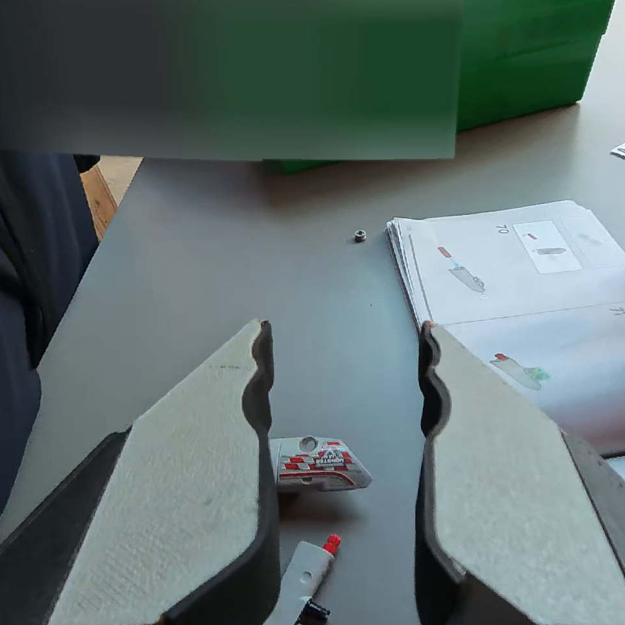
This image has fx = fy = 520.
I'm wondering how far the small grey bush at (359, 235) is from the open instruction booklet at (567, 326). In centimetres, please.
My estimate is 14.9 centimeters.

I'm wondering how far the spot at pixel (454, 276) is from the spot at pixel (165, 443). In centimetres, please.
My estimate is 24.0 centimeters.

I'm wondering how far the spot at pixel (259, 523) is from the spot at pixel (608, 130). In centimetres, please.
My estimate is 45.1 centimeters.

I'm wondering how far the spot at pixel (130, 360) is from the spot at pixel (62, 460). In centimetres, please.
My estimate is 6.6 centimeters.

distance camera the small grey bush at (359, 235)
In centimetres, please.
Estimated at 35.2 centimeters.

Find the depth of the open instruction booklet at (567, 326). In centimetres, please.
Depth: 25.0 centimeters.

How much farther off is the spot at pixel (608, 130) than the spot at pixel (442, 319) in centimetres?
The spot at pixel (608, 130) is farther by 14.2 centimeters.

